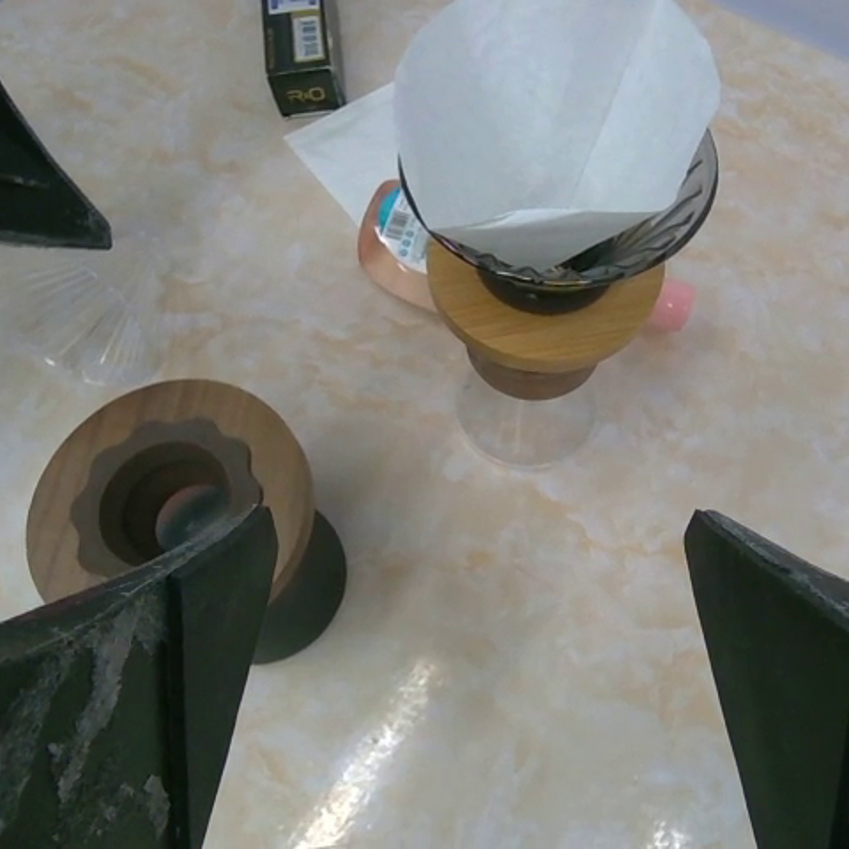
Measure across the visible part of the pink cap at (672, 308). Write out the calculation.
Real size ≈ 3.1 cm
Endpoints: (663, 331), (684, 282)
Apparent size = sqrt((684 - 663)^2 + (331 - 282)^2) = 53 px
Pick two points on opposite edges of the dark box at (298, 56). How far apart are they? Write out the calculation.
Real size ≈ 5.2 cm
Endpoints: (265, 59), (339, 54)
Apparent size = sqrt((339 - 265)^2 + (59 - 54)^2) = 74 px
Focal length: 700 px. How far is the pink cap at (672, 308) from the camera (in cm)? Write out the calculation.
Distance = focal length * real size / apparent size = 700 * 3.1 / 53 = 40.9 cm
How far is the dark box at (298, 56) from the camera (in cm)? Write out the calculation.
Distance = focal length * real size / apparent size = 700 * 5.2 / 74 = 49.2 cm
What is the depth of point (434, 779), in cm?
34.1
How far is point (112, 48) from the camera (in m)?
0.542
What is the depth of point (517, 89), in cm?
24.7
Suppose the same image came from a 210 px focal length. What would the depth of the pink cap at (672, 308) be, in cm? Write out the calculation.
Distance = focal length * real size / apparent size = 210 * 3.1 / 53 = 12.3 cm
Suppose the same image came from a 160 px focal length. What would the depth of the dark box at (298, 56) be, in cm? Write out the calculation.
Distance = focal length * real size / apparent size = 160 * 5.2 / 74 = 11.2 cm
